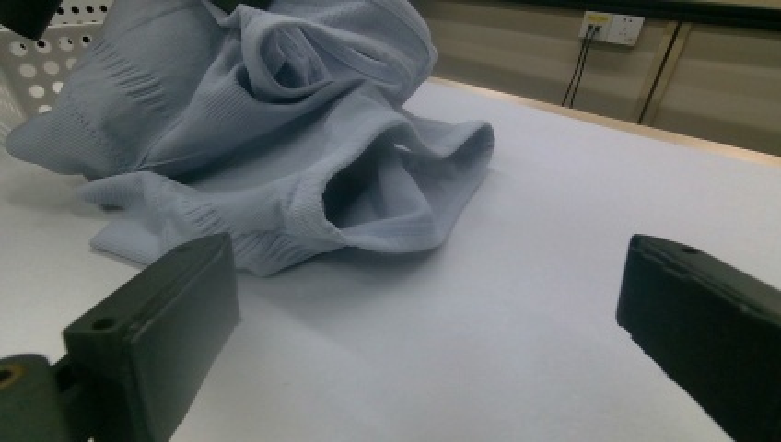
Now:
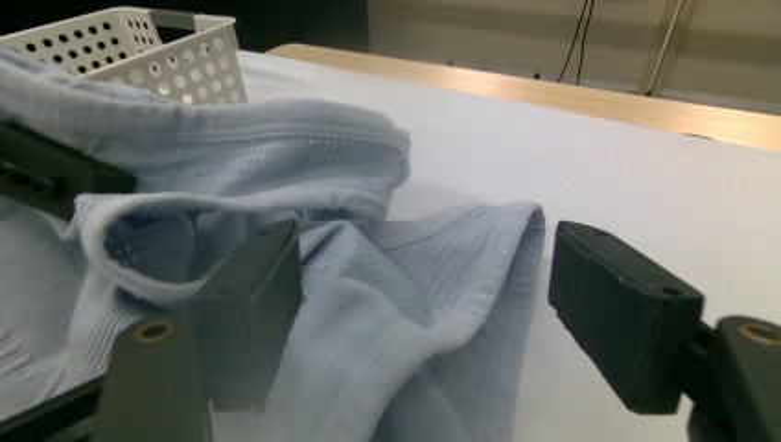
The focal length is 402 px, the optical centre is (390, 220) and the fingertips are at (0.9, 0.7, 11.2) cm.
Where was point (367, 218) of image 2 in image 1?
[399, 85]
